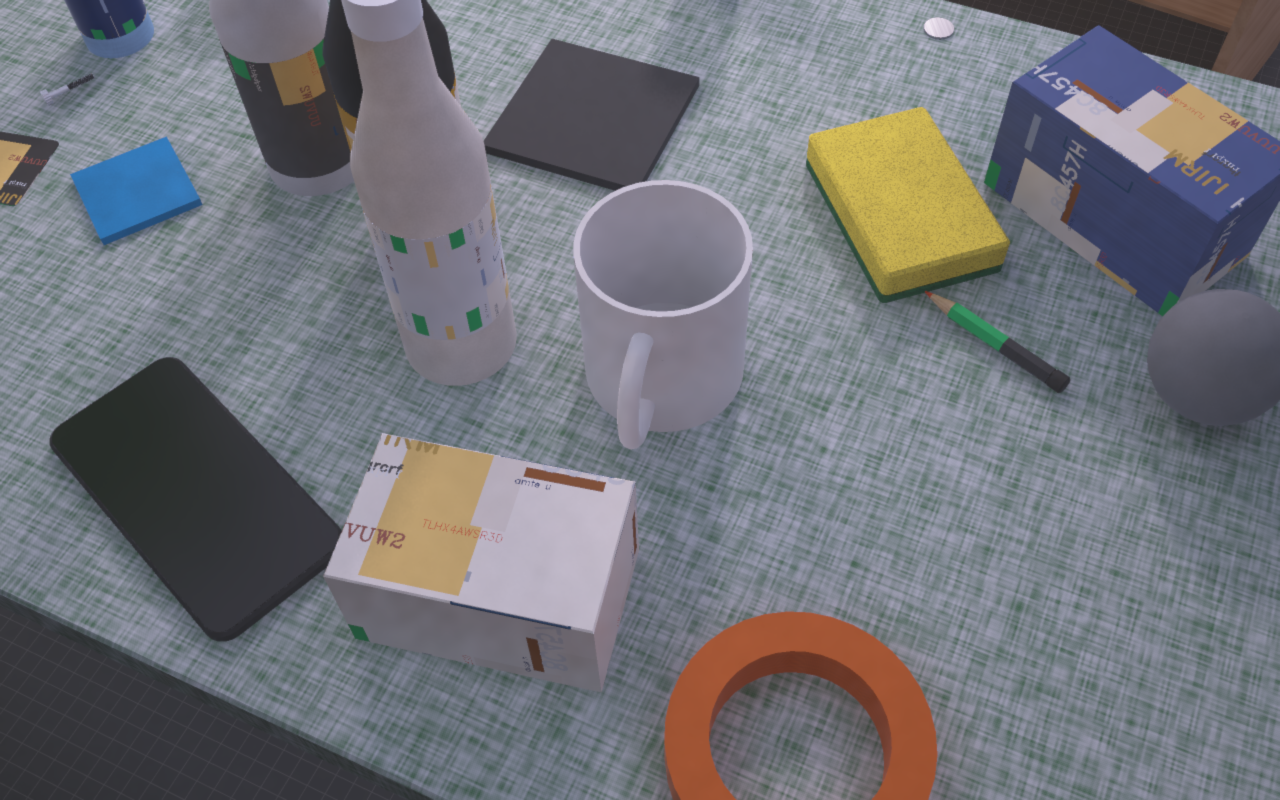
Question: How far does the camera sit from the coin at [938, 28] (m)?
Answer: I'd estimate 0.811 m.

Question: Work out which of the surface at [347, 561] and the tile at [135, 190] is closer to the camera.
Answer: The closer one is the surface at [347, 561].

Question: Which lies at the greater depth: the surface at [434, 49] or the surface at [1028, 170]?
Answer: Looks like the surface at [1028, 170].

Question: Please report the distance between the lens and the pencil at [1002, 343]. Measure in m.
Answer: Estimated at 0.664 m.

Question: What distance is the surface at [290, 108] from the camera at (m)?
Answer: The depth is 0.690 m.

